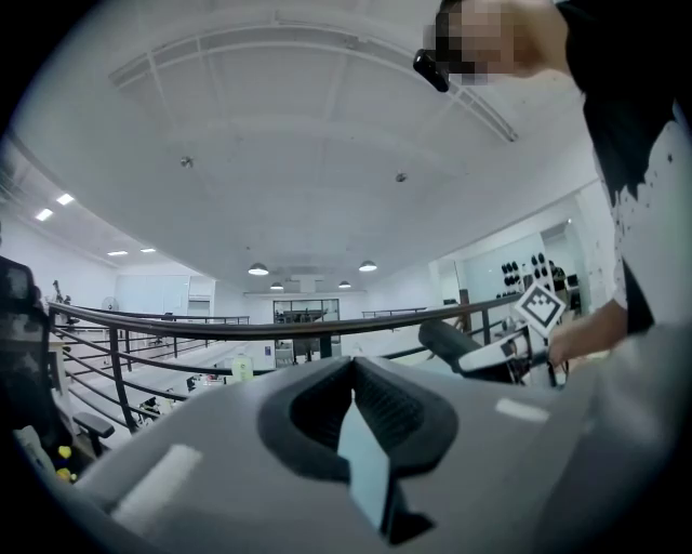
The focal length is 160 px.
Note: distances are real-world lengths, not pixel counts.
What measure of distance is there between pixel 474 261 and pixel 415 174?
137.15 inches

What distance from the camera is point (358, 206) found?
3893 millimetres

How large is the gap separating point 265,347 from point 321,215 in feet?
22.703

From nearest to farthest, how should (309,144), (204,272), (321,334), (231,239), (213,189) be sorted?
(321,334), (309,144), (213,189), (204,272), (231,239)

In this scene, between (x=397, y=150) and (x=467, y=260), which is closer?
(x=397, y=150)

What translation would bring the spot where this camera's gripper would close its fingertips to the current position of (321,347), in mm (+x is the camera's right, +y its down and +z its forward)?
(-157, 314, 686)

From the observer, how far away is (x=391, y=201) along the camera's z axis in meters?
3.766

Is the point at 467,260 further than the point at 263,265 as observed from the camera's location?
Yes

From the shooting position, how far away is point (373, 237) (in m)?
5.441

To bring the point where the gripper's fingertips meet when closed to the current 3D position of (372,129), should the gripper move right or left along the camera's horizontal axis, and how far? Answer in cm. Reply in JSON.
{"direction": "right", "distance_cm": 33.1}

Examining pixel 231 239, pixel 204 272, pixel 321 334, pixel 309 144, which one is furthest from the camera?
pixel 231 239

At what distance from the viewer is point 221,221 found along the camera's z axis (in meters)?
3.499

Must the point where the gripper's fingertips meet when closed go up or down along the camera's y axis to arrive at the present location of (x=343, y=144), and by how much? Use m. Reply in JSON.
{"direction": "up", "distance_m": 2.238}

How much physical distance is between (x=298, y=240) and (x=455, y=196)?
15.401 ft

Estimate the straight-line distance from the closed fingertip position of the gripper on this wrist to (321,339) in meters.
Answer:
0.755

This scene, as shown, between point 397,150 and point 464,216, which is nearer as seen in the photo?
point 397,150

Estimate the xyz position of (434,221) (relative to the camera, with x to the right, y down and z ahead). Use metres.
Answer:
(2.154, -1.435, 3.814)

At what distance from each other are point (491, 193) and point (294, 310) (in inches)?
299.07

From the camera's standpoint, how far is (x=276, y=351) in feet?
24.633

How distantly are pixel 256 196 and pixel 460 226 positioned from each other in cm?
462.6

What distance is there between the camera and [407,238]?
4.825 meters

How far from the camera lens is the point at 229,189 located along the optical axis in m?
2.747

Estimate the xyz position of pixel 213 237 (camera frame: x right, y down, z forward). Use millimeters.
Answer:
(-3850, -1109, 3727)

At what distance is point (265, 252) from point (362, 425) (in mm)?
6340

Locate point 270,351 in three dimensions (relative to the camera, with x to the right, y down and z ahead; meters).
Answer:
(-3.978, 3.719, 7.261)

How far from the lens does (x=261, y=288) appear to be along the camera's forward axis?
6796mm

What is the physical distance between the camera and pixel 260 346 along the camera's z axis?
23.225 feet
